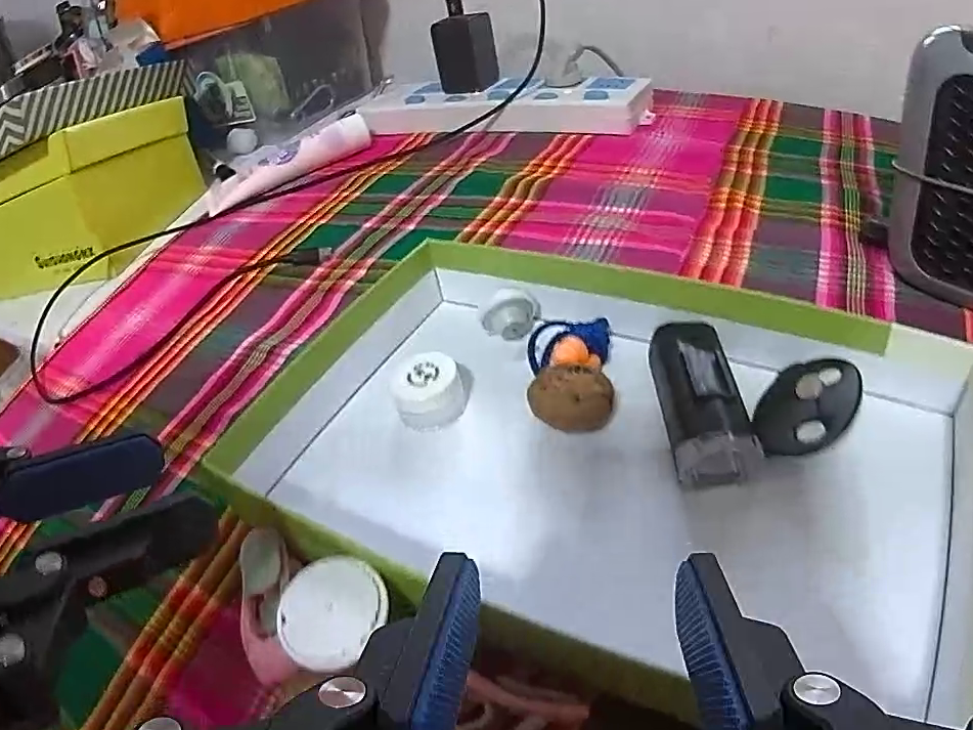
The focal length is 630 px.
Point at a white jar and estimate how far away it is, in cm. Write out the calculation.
Position in the image: (429, 389)
Opposite edges: (395, 403), (470, 377)
Size in the image = sqrt((470 - 395)^2 + (403 - 377)^2) = 79 px
Physical size: about 3.1 cm
Distance from the camera = focal length * physical size / size in the image = 630 * 3.1 / 79 = 24.7 cm
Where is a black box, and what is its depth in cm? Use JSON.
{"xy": [700, 400], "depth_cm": 20.6}
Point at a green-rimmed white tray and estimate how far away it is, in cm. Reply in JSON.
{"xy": [969, 545], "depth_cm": 15.9}
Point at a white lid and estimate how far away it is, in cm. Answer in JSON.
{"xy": [332, 611], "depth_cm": 15.6}
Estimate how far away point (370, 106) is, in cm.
49.5
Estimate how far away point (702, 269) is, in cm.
29.7
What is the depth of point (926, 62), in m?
0.207
